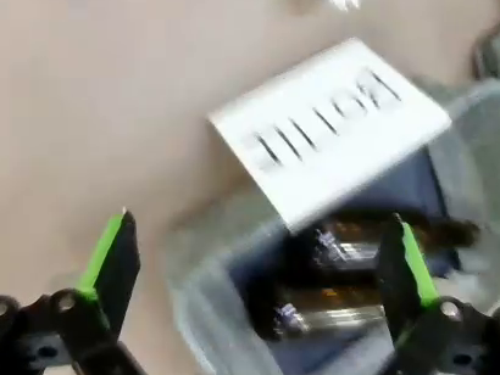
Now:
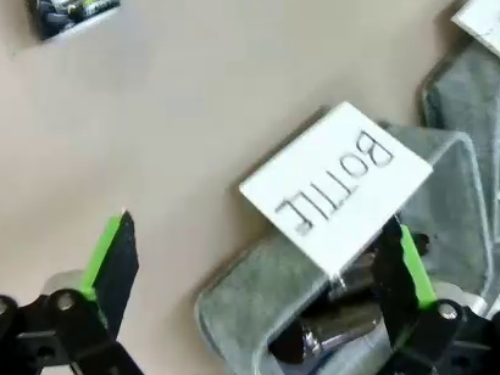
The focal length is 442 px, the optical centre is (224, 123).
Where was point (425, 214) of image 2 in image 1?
[475, 197]
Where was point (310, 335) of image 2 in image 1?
[290, 307]
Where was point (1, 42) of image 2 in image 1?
out of view
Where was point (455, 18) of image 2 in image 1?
out of view
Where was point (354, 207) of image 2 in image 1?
[339, 150]
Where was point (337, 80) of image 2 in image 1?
[353, 20]
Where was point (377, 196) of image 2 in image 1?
[368, 140]
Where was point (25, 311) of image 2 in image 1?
on the gripper
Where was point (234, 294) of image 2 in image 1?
[189, 236]
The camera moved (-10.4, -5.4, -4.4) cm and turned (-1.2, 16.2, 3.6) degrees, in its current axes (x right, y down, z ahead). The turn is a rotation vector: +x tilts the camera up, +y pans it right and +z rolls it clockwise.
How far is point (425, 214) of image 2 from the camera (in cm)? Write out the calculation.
Same point in image 1: (475, 197)
Lens distortion: too large to triangulate
Estimated depth: about 46.4 cm
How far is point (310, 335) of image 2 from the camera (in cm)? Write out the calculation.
Same point in image 1: (290, 307)
Lens distortion: too large to triangulate
Estimated depth: about 33.6 cm
